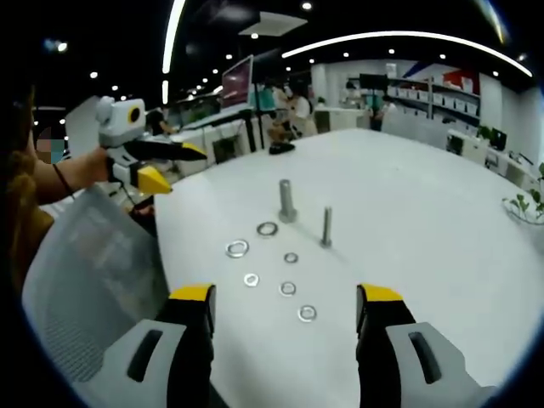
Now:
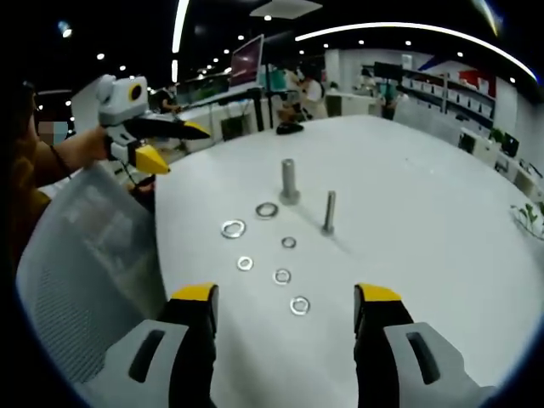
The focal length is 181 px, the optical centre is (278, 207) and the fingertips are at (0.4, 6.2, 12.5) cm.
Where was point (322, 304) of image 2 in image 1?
[327, 311]
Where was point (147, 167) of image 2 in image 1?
[150, 187]
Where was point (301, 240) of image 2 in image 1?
[302, 255]
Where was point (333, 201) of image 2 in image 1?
[330, 216]
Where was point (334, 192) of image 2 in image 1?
[330, 207]
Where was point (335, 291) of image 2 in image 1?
[338, 298]
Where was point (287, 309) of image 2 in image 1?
[294, 318]
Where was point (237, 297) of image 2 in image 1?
[245, 311]
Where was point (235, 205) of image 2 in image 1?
[236, 225]
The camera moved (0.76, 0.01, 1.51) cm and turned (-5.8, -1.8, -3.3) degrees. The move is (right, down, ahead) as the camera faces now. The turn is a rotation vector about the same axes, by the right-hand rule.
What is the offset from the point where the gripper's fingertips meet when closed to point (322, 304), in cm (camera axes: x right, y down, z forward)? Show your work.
Same point in image 1: (327, 311)
Lens distortion: too large to triangulate
Estimated depth ≈ 14.8 cm
Right of the camera ≈ 4.1 cm
Down from the camera ≈ 9.1 cm
From the fingertips = (right, down, depth) - fingertips = (4.1, 9.1, 14.8) - (0.4, 6.2, 12.5) = (3.7, 2.9, 2.3) cm
Would closing now pinch that exact spot? no
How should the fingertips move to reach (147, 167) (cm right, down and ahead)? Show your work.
Same point in image 1: (150, 187)
Lens distortion: too large to triangulate
Estimated depth ≈ 17.2 cm
Right of the camera ≈ -15.8 cm
Down from the camera ≈ -4.9 cm
From the fingertips = (right, down, depth) - fingertips = (-15.8, -4.9, 17.2) - (0.4, 6.2, 12.5) = (-16.2, -11.1, 4.7) cm
Would closing now pinch that exact spot? no
